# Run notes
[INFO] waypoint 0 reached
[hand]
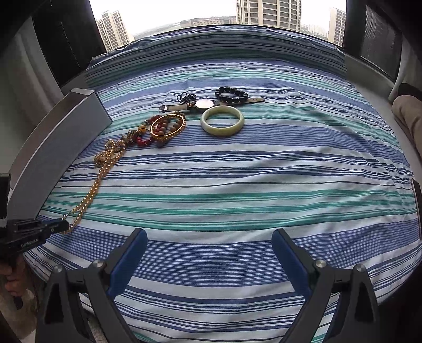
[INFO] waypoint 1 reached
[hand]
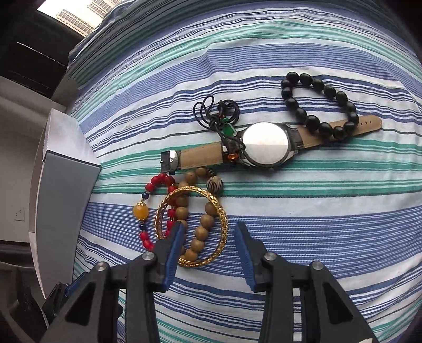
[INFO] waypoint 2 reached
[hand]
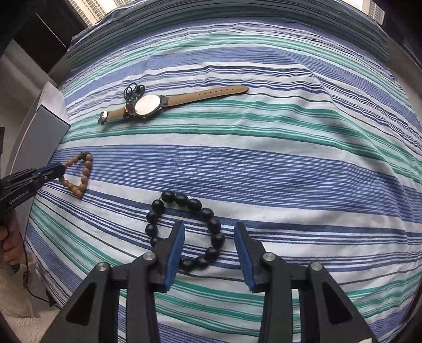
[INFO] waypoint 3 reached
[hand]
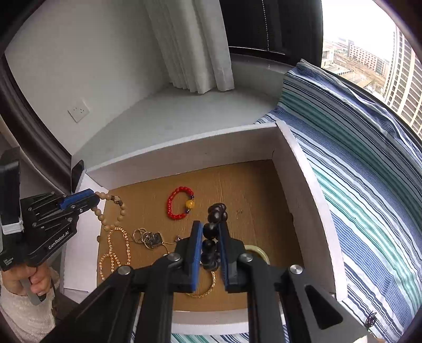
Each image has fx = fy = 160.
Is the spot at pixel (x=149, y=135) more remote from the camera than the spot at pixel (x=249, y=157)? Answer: yes
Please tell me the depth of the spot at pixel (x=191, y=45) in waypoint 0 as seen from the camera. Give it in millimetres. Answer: Looks like 439 mm.
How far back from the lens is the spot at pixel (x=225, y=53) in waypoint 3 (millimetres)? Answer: Looks like 432 mm.
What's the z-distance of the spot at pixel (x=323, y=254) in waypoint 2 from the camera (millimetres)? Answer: 109 mm from the camera.
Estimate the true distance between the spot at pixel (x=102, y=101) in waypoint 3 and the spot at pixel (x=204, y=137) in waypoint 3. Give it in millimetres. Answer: The distance is about 637 mm.
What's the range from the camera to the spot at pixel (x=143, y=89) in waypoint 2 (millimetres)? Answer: That's 198 mm.
